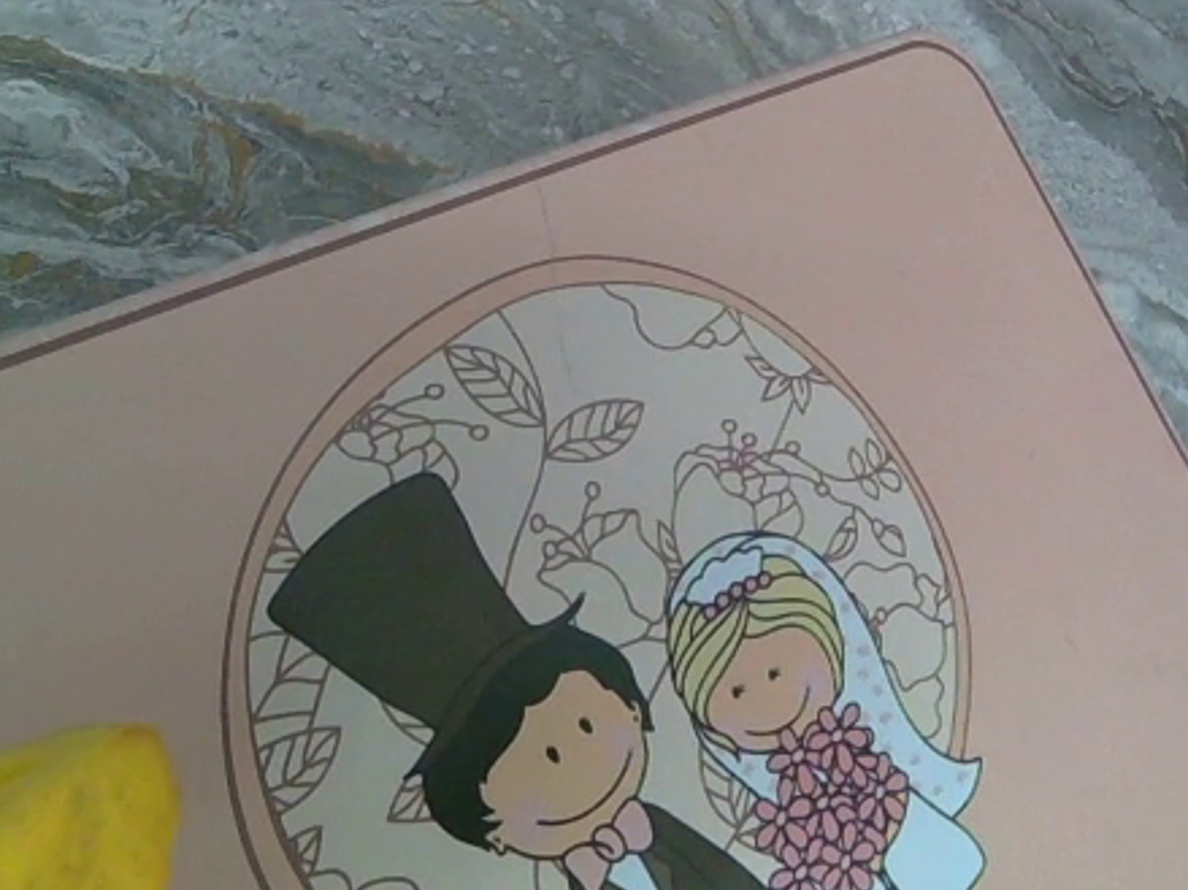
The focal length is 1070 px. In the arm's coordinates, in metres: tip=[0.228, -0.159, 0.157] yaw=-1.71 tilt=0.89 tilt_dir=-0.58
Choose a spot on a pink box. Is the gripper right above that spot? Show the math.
Pink box: pixel (131, 512)
Where the gripper would land: (499, 765)
Gap right in the picture ≈ -0.049 m
Gap up in the picture ≈ 0.030 m
Picture right, in the arm's axes = (cos(yaw), sin(yaw)) = (cos(-1.71), sin(-1.71)) = (-0.139, -0.990)
Picture up, in the arm's axes = (-sin(yaw), cos(yaw)) = (0.990, -0.139)
Move = gap right × picture right + gap up × picture up = -0.049 × (-0.139, -0.990) + 0.030 × (0.990, -0.139) = (0.037, 0.044) m
Goal = tip + move = (0.228, -0.159) + (0.037, 0.044) = (0.265, -0.115) m
Distance to move = √(0.037² + 0.044²) = 0.057 m
Lined up (within 0.02 m)? 0.057 ≥ 0.02, so no
